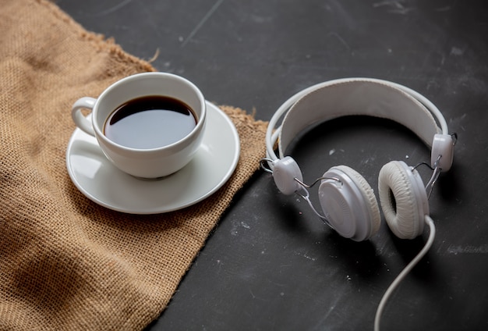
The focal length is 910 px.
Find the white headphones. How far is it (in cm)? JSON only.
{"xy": [344, 179], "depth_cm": 73.3}
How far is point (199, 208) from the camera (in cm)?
80.4
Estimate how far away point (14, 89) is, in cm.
87.0
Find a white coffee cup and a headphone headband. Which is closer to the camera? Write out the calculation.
White coffee cup: at (142, 155), depth ~ 76.3 cm
Headphone headband: at (361, 104), depth ~ 86.7 cm
Comparison: 76.3 < 86.7
Closer to the camera: white coffee cup
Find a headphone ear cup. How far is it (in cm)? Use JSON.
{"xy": [402, 199], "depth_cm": 73.2}
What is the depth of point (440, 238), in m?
0.774
